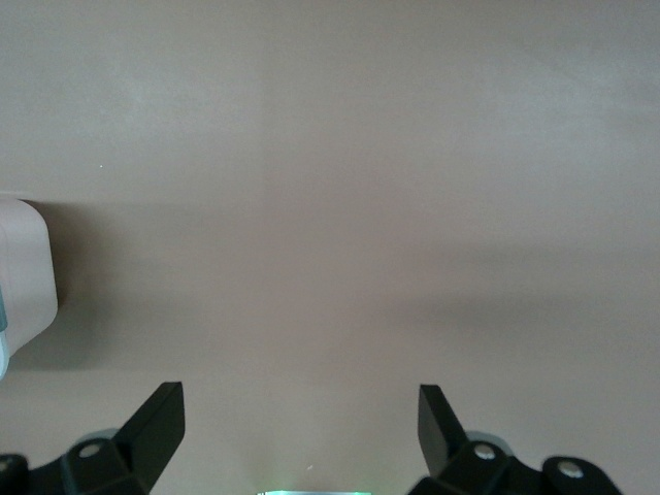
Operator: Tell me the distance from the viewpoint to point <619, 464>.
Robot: Approximately 25.4 inches.
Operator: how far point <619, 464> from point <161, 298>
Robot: Approximately 30.4 inches.
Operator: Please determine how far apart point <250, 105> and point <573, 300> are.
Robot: Approximately 21.2 inches.
